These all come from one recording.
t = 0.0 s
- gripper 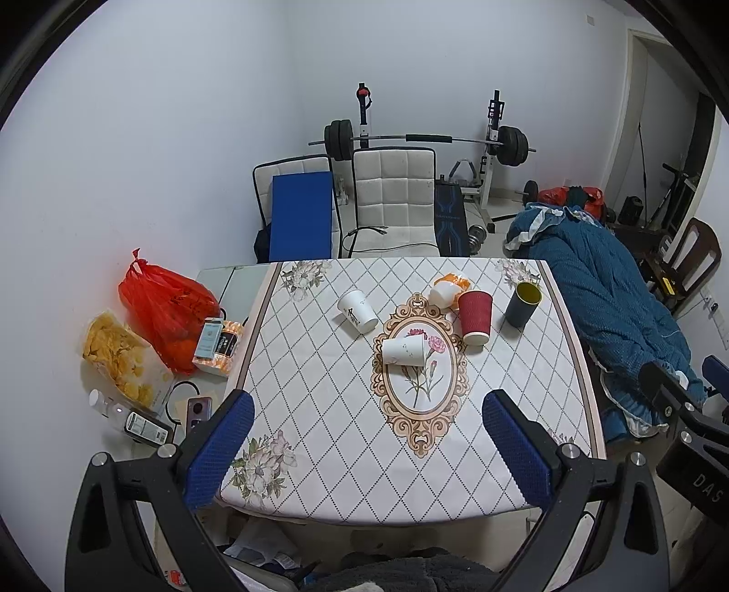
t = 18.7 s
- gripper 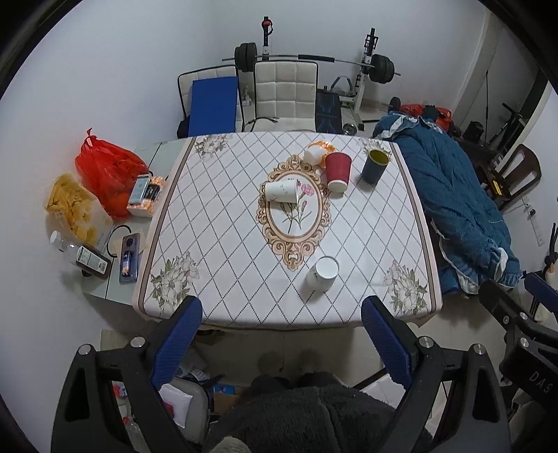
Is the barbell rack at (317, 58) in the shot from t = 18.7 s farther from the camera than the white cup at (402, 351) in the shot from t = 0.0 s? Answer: Yes
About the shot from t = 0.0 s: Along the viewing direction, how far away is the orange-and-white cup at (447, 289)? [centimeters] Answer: 68.3 centimeters
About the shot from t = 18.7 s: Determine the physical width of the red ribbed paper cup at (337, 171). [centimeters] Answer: 7.9 centimeters
